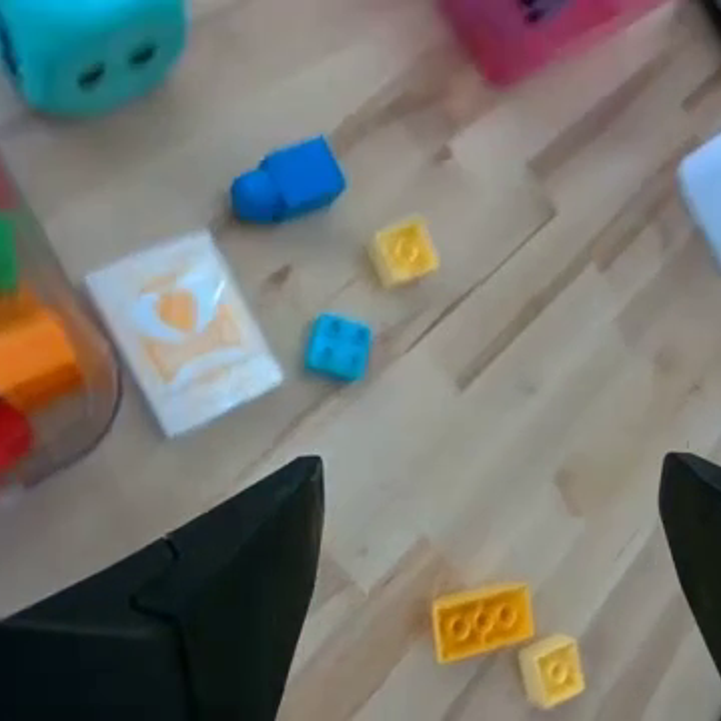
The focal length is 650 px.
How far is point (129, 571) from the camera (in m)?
0.067
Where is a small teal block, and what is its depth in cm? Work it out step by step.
Pixel: (337, 357)
Endpoints: (308, 340), (367, 354)
Size in pixels = sqrt((367 - 308)^2 + (354 - 340)^2) = 61 px
Actual size ≈ 3.4 cm
Distance from the camera = focal length * actual size / size in pixels = 650 * 3.4 / 61 = 36.2 cm
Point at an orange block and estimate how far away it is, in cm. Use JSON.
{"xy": [25, 351], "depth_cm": 25.8}
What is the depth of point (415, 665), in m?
0.381
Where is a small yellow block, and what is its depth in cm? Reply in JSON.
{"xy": [549, 657], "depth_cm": 40.3}
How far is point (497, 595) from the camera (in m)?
0.394
